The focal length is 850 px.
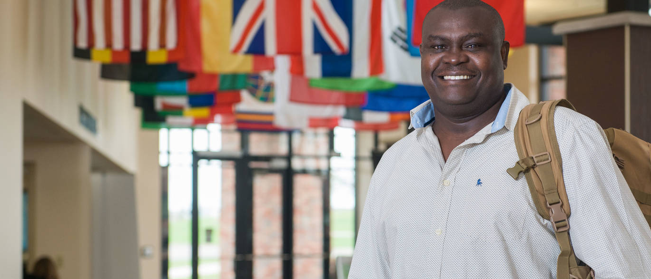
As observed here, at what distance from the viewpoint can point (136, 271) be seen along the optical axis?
537 inches

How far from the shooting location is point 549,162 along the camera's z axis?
1.60 meters

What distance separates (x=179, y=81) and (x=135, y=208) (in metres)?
6.13

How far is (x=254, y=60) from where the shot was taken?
20.6ft

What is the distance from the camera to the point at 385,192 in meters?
1.92

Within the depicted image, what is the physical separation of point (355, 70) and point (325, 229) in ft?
34.8

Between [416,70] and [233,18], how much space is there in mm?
1459

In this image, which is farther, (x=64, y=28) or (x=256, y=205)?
(x=256, y=205)

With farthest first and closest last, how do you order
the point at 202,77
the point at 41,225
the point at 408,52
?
the point at 41,225 → the point at 202,77 → the point at 408,52

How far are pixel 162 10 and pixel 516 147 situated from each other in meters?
5.06

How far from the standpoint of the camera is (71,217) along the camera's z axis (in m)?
9.90

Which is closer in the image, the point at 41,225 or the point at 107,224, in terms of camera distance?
the point at 41,225

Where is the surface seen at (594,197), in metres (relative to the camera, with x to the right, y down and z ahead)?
(0.49, 0.11, 1.55)

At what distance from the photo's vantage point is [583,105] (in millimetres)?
5267

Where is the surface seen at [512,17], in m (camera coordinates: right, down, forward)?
(1.09, -0.71, 4.92)

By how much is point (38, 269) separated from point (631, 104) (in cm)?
591

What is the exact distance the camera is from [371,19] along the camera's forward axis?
5.67m

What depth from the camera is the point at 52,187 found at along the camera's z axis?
9868mm

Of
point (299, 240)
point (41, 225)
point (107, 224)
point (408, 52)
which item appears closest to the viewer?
point (408, 52)

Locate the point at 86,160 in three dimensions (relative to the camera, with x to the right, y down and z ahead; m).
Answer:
(-2.72, 0.24, 9.76)

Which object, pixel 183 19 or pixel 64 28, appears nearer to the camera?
pixel 183 19

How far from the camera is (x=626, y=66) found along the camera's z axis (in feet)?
16.1

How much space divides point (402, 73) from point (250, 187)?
1014 centimetres
